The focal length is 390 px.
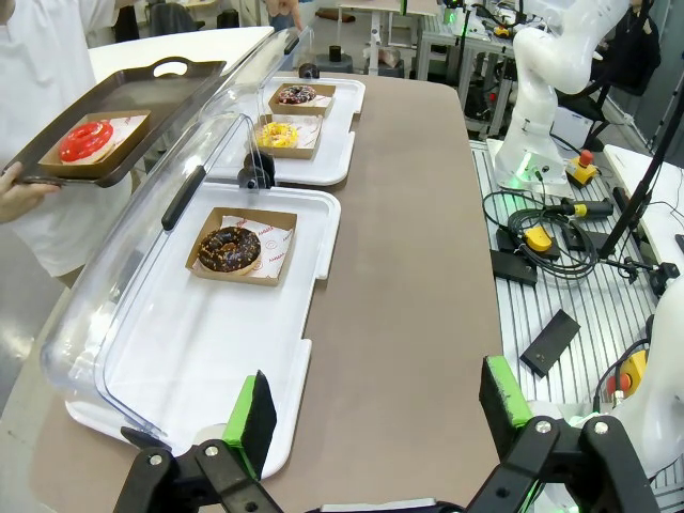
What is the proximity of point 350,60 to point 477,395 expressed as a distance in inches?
93.19

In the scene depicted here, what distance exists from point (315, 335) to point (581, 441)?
429 millimetres

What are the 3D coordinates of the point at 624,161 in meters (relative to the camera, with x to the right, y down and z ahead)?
(0.889, -0.313, 0.957)

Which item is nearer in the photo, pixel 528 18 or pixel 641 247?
pixel 641 247

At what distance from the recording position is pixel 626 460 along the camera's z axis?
0.067 metres

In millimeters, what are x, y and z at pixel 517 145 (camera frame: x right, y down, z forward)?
(459, -301, 905)

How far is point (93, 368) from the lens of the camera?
0.280 metres

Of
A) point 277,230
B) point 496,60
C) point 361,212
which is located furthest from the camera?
point 496,60

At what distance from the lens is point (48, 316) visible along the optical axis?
5.004 ft

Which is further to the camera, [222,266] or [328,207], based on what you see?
[328,207]

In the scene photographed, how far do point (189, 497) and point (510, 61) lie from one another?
261.9 cm

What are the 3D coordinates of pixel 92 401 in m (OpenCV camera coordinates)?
(-0.246, 0.138, 0.311)

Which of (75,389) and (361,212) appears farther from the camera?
(361,212)

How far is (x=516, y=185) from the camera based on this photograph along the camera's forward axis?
93.9 cm

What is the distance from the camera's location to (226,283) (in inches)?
21.42

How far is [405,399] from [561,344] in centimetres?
38.2

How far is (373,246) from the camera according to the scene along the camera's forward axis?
60.2cm

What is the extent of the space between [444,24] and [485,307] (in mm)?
2182

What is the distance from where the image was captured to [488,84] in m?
2.502

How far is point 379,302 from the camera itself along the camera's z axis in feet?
1.747

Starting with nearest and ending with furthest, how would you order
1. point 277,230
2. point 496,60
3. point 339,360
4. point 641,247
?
point 339,360, point 277,230, point 641,247, point 496,60

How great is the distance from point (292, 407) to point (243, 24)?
4165 mm

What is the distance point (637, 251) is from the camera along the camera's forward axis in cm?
80.1
